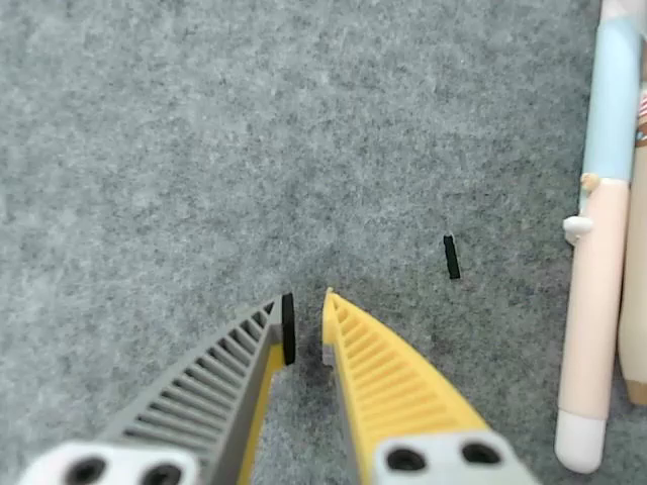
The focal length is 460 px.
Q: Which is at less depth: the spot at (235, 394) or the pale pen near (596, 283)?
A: the spot at (235, 394)
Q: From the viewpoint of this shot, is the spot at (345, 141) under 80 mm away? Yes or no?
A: no
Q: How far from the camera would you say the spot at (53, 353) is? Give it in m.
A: 0.131 m
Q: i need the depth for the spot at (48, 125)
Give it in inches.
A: 5.4 in
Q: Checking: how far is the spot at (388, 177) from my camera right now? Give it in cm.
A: 13.6 cm
